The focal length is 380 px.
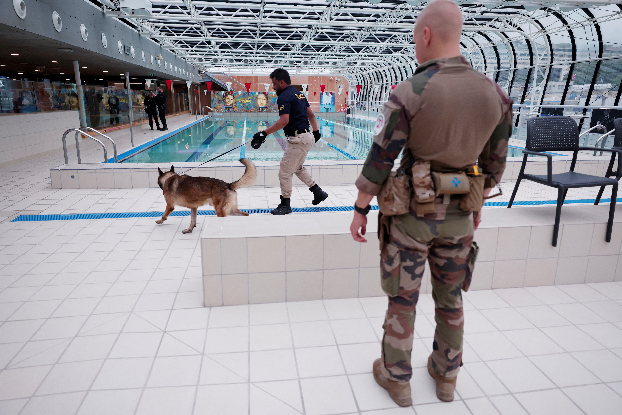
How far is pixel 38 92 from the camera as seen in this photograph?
338 inches

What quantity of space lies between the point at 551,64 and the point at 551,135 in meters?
12.9

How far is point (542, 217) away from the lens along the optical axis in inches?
106

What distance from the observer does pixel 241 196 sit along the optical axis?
5086 millimetres

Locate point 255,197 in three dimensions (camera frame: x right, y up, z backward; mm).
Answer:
(-747, 130, -5027)

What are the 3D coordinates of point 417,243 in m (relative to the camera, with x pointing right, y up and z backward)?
(0.41, -0.14, -1.46)

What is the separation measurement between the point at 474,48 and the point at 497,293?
16.8 metres

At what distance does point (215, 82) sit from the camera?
98.6 feet

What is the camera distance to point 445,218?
1.44 m

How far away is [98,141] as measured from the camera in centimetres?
524

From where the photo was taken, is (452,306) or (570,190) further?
(570,190)

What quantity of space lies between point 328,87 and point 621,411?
116ft

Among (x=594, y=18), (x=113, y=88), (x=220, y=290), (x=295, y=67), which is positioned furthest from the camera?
(x=295, y=67)

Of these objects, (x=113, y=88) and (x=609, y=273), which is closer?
(x=609, y=273)

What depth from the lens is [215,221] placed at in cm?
265

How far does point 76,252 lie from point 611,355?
3.76m

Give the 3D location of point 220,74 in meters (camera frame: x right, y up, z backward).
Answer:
(-7.96, 11.71, -33.12)

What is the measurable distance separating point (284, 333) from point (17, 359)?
133 centimetres

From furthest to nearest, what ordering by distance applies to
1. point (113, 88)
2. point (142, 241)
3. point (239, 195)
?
1. point (113, 88)
2. point (239, 195)
3. point (142, 241)

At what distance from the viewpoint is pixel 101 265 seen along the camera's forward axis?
9.65 ft

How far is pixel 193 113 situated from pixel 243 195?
25.2 meters

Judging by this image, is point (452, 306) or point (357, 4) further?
point (357, 4)

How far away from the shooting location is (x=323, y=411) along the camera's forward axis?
156 centimetres
